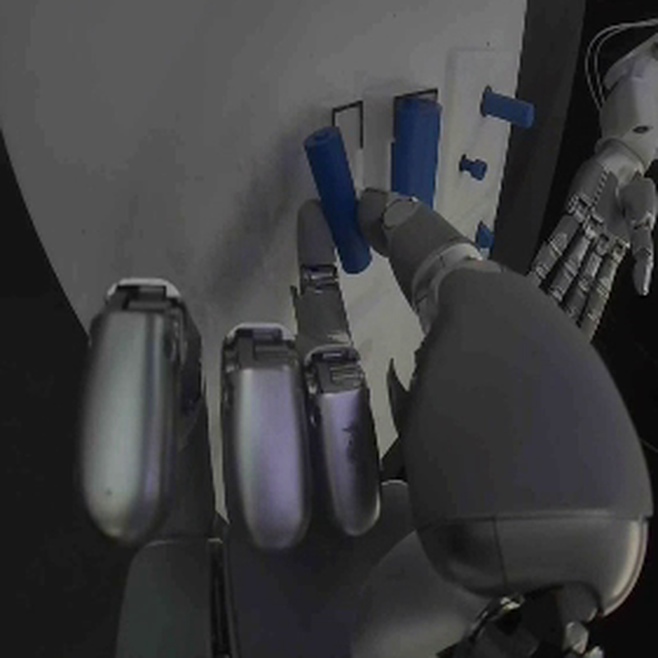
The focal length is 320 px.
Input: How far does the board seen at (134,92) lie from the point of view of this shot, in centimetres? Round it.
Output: I'd say 9 centimetres.
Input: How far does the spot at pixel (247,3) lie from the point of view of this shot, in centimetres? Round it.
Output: I'd say 9 centimetres.
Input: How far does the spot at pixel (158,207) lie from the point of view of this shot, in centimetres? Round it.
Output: I'd say 11 centimetres.
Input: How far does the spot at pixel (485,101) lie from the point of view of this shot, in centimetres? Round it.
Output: I'd say 21 centimetres.
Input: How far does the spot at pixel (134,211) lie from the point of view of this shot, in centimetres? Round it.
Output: I'd say 10 centimetres.
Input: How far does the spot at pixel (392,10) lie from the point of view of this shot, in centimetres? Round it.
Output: I'd say 13 centimetres.
